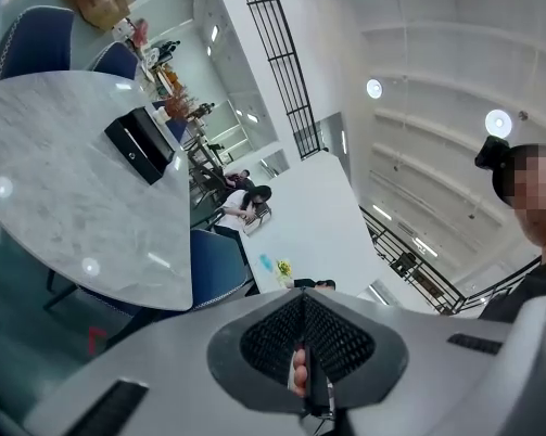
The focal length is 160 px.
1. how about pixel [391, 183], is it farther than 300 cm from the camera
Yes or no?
Yes.
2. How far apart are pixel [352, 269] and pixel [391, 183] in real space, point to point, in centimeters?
About 477.4 cm.
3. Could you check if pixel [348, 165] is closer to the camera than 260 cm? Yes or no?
No.
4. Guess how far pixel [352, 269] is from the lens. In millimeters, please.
About 2457 mm.
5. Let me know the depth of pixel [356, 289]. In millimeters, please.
About 2307 mm.
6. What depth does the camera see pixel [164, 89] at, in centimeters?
About 244.4 cm.
